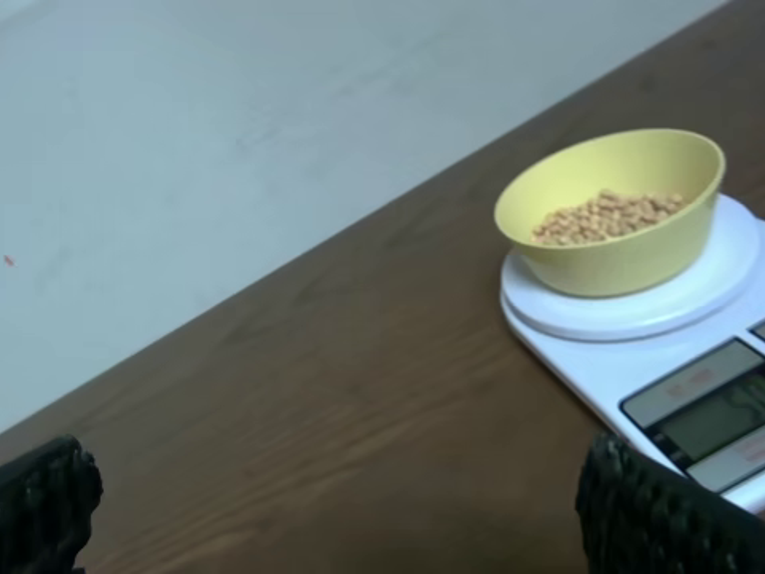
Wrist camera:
Right now, the bowl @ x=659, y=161 is 31cm from the gripper tips.
Lining my fingers up with the scale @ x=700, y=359 takes a sideways move of 18cm right.
From where the picture was taken, the scale is about 25cm away.
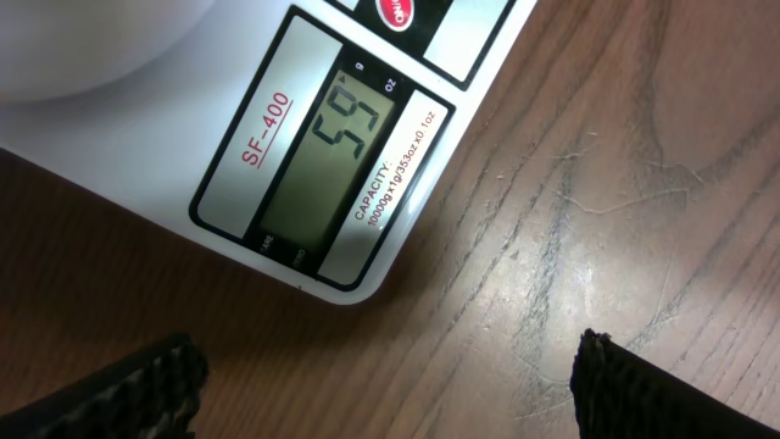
Right now, the scale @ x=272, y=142 is 7cm from the gripper tips.
From where the picture was taken, the display @ x=345, y=127 is about 12cm away.
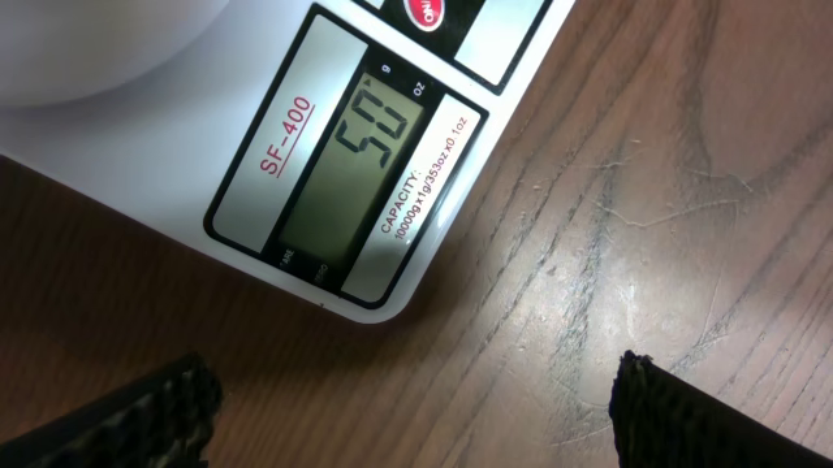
Right now, the display @ x=378, y=121 is 7cm from the gripper tips.
From where the picture was taken, the scale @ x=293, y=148 is about 12cm away.
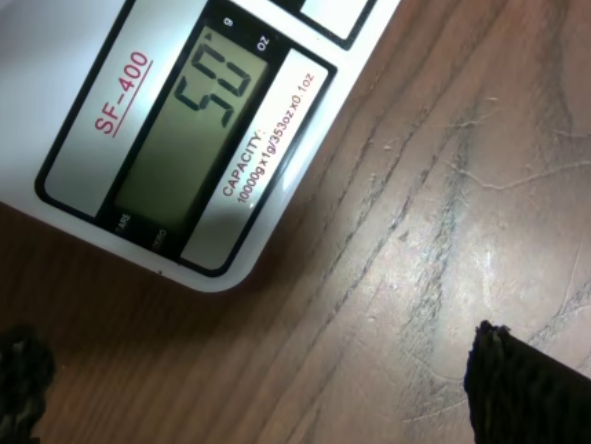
Right now, the display @ x=219, y=77 is 7cm from the gripper tips.
From where the picture was taken, the scale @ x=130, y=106 is about 12cm away.
